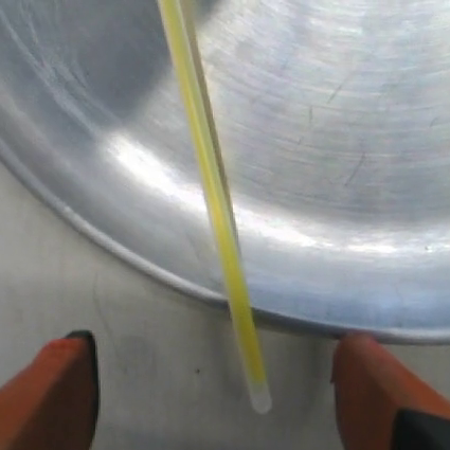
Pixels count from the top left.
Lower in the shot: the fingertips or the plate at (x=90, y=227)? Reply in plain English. In the shot, the fingertips appear lower than the plate at (x=90, y=227).
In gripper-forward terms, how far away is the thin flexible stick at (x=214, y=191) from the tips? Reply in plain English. Looking down the gripper's axis, the fingertips are behind the thin flexible stick at (x=214, y=191) by 3.0 centimeters.
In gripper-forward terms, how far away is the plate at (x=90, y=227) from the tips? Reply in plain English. Looking down the gripper's axis, the fingertips are behind the plate at (x=90, y=227) by 2.7 centimeters.
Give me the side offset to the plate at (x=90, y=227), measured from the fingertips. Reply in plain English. Centering the tool tip on the plate at (x=90, y=227) calls for a sideways translation of 3.4 centimeters to the left.
